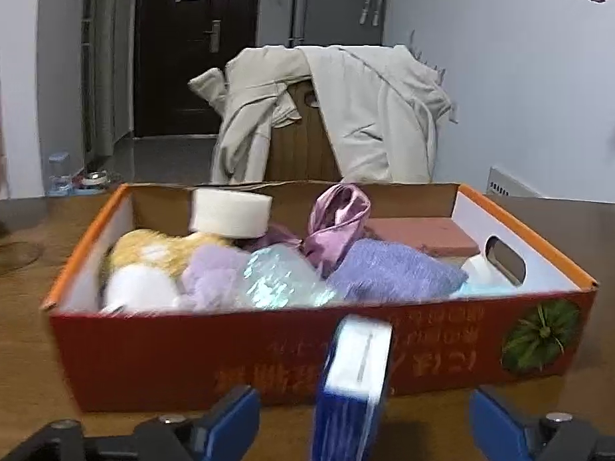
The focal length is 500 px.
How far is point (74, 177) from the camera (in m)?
2.710
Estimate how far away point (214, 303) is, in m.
0.286
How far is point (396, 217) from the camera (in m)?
0.484
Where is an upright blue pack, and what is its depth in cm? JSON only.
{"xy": [348, 414], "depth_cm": 19.1}
